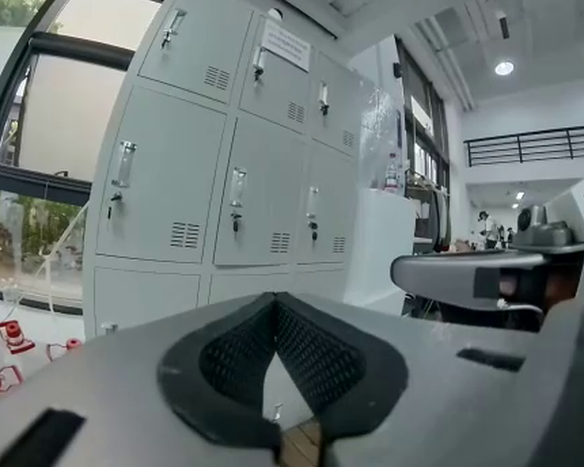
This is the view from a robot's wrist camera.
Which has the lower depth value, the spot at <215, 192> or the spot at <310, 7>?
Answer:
Looks like the spot at <215, 192>.
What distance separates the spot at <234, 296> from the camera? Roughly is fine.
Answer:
It's roughly 23 inches from the lens.
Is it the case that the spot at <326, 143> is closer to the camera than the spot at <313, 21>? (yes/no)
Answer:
yes
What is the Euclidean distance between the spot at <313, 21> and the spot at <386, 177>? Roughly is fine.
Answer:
Estimated: 57 inches.
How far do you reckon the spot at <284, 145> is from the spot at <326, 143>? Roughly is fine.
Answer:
It comes to 8 inches.
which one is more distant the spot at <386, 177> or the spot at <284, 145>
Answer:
It's the spot at <386, 177>.
